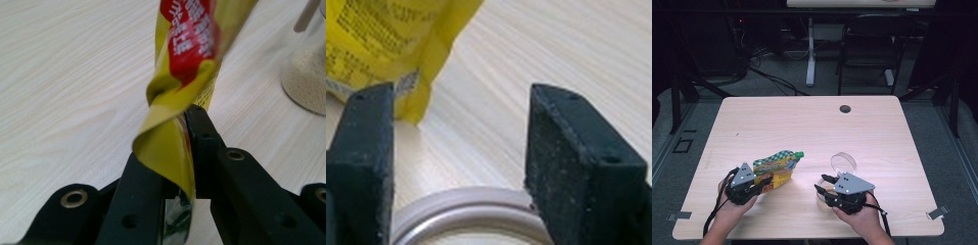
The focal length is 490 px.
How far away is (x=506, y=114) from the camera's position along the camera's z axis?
306 mm

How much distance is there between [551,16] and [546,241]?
28.0cm

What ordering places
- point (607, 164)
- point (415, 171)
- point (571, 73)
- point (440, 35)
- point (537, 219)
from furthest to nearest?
point (571, 73), point (415, 171), point (440, 35), point (537, 219), point (607, 164)

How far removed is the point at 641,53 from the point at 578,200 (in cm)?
32.4

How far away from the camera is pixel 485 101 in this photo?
0.311 metres

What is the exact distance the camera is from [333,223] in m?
0.065

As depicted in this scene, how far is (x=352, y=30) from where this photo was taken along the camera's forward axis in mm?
230

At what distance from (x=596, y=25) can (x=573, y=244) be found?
1.106 feet

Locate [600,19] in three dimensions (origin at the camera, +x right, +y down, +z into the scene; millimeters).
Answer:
(89, -84, 410)

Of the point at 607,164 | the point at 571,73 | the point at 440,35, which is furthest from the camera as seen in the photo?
the point at 571,73

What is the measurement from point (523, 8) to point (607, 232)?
0.334 meters

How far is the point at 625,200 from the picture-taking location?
0.264 ft

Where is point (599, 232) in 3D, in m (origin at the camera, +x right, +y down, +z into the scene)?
(0.017, 0.017, 0.082)

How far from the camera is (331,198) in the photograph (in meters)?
0.069

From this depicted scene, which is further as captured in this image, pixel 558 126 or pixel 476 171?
pixel 476 171

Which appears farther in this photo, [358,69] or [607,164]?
[358,69]

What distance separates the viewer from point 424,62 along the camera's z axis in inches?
9.45

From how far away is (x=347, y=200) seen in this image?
0.074m

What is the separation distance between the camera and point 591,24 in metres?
0.401

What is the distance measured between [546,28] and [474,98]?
0.108 m

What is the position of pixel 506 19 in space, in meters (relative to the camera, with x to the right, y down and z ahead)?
(0.012, -0.080, 0.382)

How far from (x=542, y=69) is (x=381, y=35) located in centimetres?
14.9
